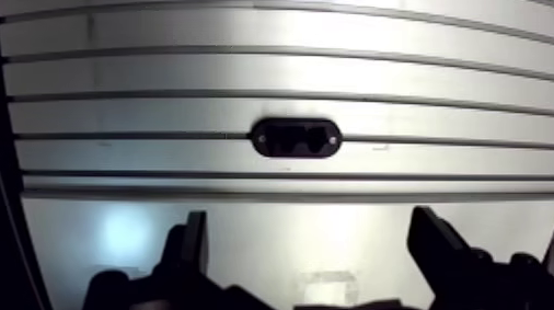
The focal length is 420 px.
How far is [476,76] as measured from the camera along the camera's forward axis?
475mm

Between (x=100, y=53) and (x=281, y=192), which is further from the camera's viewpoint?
(x=281, y=192)

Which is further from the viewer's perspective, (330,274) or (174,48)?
(330,274)

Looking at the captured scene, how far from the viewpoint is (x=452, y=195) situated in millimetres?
538

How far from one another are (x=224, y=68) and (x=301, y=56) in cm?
8.5

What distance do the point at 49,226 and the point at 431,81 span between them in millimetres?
519

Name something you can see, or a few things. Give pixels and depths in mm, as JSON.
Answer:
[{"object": "black fixture", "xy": [296, 137], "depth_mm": 476}]

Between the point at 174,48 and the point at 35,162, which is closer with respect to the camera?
the point at 174,48

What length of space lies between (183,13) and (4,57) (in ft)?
0.748

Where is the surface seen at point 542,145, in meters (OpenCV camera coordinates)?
(0.389, -0.018, 0.524)

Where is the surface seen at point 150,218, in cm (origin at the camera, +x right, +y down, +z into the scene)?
(-15.6, 7.9, 50.1)

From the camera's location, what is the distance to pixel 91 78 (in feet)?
1.444

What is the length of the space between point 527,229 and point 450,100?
26.0 cm

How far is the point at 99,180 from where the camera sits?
490 millimetres

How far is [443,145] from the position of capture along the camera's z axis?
0.509 m

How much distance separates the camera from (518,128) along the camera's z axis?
50.7cm

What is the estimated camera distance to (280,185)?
513 mm

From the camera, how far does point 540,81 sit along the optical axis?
483 mm
